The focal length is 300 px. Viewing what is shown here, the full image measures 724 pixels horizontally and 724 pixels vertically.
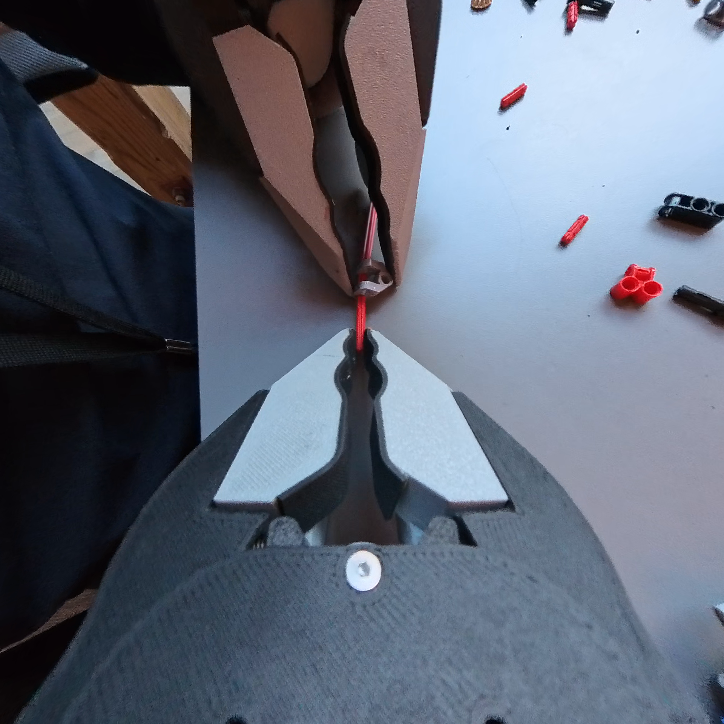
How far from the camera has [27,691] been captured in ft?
0.587

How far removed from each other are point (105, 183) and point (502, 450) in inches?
10.64

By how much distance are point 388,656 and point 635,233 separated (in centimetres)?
18.9

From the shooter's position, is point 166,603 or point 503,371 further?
point 503,371

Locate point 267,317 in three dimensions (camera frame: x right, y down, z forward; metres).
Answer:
(-0.052, -0.025, 0.169)

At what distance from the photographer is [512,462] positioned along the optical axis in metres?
0.073

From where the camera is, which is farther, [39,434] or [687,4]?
[687,4]

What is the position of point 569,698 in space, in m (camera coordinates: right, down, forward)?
(0.026, 0.042, 0.038)

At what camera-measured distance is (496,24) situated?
185mm

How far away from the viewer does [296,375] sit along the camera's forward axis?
0.102m

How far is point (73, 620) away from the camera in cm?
29.8

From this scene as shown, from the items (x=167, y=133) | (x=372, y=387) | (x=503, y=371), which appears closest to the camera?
(x=372, y=387)

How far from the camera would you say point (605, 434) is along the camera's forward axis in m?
0.126

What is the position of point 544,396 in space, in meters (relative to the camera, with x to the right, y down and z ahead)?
(0.080, 0.015, 0.134)

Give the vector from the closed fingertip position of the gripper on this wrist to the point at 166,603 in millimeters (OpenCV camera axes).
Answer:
(-29, 51, -107)

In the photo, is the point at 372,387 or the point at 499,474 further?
the point at 372,387

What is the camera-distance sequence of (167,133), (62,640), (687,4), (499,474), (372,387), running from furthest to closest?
(167,133), (62,640), (687,4), (372,387), (499,474)

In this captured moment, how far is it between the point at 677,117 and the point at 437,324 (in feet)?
0.517

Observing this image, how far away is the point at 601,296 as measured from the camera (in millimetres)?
139

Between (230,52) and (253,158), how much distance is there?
0.099 feet

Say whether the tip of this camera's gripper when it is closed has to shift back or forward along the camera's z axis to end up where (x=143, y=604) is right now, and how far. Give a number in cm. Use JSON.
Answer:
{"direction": "back", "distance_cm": 10.4}

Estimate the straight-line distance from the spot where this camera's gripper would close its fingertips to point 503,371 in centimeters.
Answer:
6.9

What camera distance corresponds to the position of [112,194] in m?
0.195

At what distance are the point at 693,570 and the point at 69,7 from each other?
41.7 centimetres

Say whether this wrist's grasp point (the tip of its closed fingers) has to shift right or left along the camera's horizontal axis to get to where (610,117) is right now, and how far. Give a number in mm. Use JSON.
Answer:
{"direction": "right", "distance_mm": 129}

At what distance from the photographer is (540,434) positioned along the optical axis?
13.1 cm

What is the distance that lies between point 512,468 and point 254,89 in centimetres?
14.7
